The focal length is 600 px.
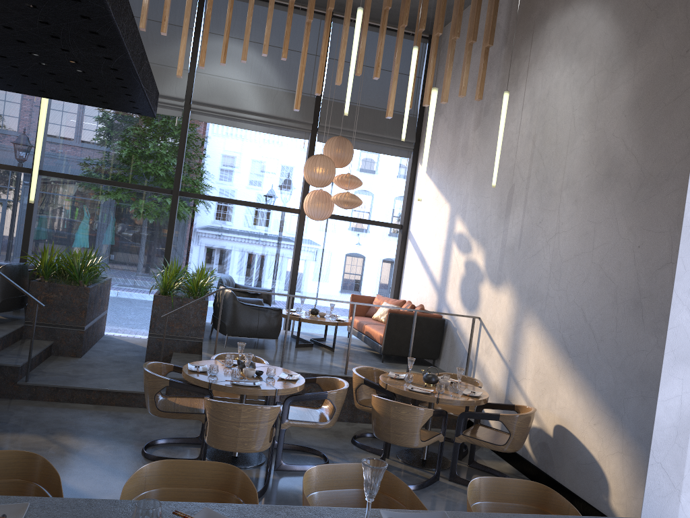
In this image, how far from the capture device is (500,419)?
210 inches

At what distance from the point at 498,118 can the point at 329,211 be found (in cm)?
281

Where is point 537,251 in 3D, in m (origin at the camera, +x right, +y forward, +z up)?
(2.03, 6.29, 0.07)

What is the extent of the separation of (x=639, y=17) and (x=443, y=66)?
4811 millimetres

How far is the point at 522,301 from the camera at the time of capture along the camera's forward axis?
6448 mm

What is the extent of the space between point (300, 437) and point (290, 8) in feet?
16.0

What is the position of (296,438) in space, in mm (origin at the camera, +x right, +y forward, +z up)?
(-495, 6145, -1840)

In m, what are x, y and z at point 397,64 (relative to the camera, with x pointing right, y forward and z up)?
(0.65, 7.37, 2.40)

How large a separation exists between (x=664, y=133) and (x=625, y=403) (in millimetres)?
2157

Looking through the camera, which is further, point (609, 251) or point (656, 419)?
point (609, 251)

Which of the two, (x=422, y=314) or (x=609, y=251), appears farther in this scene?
(x=422, y=314)

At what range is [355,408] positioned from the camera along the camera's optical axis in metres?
6.98

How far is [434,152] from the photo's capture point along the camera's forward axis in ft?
31.6

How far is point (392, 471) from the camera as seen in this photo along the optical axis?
5.55 meters

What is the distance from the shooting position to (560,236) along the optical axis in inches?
233

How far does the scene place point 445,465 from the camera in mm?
5881

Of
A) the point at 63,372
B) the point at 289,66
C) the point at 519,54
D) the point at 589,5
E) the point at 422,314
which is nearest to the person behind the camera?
the point at 589,5

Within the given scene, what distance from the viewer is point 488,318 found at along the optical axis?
23.5ft

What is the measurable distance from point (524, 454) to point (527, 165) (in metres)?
3.11

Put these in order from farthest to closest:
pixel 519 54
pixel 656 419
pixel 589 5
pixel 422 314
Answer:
pixel 422 314 > pixel 519 54 > pixel 589 5 > pixel 656 419

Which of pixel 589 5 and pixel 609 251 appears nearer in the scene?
pixel 609 251

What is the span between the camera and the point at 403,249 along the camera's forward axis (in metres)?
10.4

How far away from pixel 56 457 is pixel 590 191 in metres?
5.17
